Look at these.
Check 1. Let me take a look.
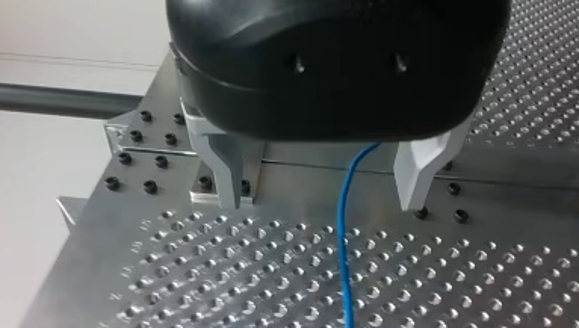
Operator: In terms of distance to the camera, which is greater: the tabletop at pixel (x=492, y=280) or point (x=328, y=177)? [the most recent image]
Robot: Point (x=328, y=177).
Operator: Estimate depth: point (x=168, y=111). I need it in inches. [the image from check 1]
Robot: 17.2 inches.
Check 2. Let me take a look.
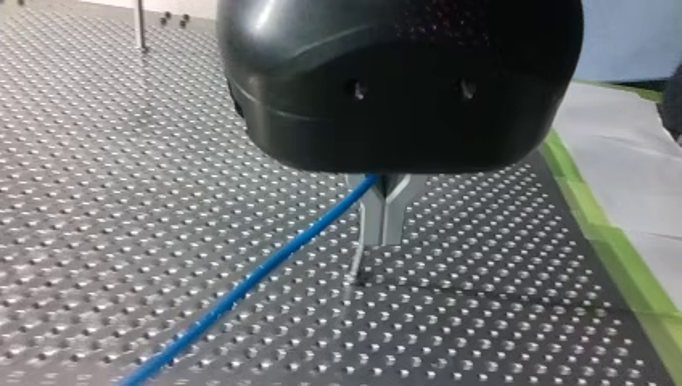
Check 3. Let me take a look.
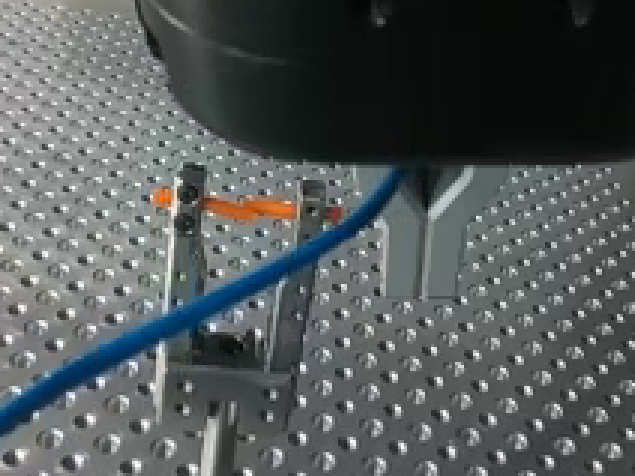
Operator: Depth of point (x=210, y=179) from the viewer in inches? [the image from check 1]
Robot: 14.1 inches.
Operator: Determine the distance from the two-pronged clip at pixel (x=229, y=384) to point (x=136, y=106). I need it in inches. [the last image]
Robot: 15.3 inches.
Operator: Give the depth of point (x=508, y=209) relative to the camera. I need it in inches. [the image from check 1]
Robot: 14.5 inches.
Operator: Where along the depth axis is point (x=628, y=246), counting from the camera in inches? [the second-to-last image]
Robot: 20.3 inches.
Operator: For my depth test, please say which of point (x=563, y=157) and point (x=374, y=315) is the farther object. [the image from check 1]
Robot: Point (x=563, y=157).
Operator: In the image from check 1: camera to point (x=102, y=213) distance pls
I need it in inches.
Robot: 13.3 inches.
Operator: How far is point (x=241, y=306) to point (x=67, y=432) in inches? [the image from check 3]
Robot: 4.0 inches.
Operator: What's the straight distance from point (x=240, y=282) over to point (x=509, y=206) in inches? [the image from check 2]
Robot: 12.2 inches.
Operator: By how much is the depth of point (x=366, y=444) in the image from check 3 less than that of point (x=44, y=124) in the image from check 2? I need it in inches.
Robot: 6.2 inches.
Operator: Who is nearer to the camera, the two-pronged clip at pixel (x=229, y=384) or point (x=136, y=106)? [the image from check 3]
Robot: The two-pronged clip at pixel (x=229, y=384).
